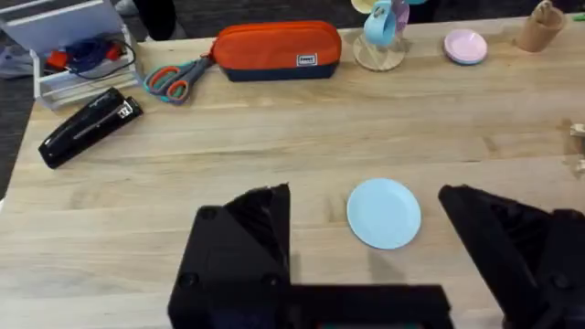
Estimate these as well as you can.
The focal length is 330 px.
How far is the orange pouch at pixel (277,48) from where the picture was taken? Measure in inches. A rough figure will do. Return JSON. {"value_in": 23}
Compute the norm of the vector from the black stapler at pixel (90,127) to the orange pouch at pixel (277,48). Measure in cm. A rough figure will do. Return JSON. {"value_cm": 36}
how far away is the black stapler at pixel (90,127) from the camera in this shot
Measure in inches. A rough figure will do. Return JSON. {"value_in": 23}
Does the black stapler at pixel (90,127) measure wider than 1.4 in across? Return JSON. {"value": true}
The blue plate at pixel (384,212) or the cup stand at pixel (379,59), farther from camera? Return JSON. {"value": "cup stand"}
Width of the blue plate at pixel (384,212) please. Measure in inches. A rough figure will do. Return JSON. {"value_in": 5}
